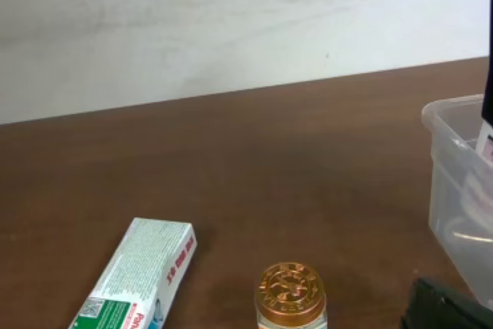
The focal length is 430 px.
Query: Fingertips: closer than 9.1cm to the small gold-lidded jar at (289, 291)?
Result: No.
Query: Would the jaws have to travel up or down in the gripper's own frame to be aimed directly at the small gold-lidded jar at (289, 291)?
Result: Down.
